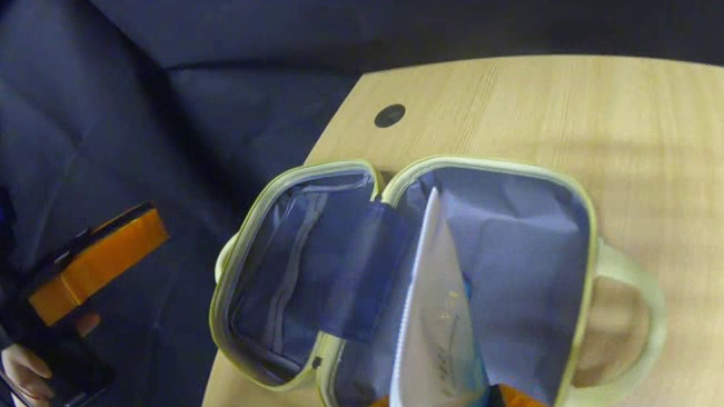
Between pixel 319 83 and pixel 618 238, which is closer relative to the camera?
pixel 618 238

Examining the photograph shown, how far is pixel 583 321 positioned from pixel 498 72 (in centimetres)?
44.0

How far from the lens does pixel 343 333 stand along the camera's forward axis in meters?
0.311

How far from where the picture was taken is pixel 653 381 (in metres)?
0.189

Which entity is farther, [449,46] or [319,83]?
[319,83]

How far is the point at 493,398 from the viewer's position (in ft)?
0.388

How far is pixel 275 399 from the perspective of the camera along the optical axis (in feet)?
1.298

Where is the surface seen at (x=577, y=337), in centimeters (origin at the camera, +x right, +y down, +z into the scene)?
(14.7, 10.6, 19.9)

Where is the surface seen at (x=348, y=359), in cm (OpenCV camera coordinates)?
(-1.9, 16.8, 31.6)

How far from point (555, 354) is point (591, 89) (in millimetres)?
382

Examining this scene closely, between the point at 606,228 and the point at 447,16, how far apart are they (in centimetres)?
37.0

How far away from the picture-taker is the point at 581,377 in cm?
23.1

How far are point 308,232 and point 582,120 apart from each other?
0.386 metres

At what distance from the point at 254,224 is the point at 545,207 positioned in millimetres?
378

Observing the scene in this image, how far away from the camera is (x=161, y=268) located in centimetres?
86.7

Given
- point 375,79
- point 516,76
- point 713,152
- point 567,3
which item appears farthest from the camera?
point 375,79

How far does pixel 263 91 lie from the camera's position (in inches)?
28.68

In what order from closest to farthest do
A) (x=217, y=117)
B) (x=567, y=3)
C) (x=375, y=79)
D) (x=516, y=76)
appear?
(x=567, y=3) → (x=516, y=76) → (x=375, y=79) → (x=217, y=117)

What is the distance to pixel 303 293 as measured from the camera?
41.5 cm

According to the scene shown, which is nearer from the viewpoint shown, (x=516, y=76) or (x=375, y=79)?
(x=516, y=76)

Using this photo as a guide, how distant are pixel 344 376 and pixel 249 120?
2.179ft

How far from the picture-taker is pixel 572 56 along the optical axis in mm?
429

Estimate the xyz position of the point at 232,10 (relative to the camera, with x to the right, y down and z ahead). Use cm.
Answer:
(-23.9, -36.6, 49.2)
